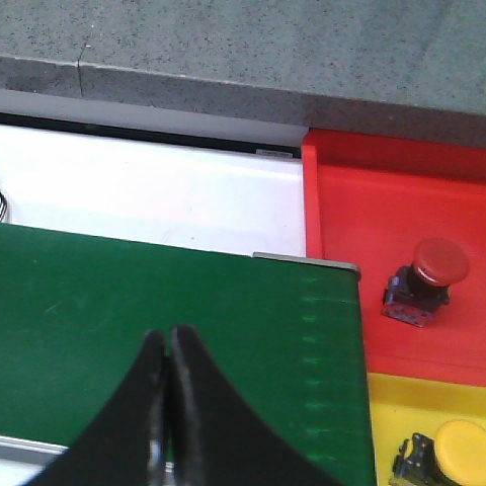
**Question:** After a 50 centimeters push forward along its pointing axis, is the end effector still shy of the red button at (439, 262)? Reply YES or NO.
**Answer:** NO

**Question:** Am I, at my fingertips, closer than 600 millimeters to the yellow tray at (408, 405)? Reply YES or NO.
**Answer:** YES

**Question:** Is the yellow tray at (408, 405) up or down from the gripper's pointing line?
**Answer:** down

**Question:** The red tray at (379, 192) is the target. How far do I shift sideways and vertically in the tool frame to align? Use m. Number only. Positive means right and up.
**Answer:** (0.207, -0.064)

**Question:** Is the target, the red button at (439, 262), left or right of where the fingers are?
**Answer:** right

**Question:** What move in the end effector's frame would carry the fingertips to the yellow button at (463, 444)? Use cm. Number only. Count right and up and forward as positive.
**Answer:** (16.6, -14.2, 12.2)

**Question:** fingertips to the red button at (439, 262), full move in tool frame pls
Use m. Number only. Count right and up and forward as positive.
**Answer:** (0.192, -0.074, 0.223)

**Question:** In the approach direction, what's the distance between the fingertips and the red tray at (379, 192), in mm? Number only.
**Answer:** 369

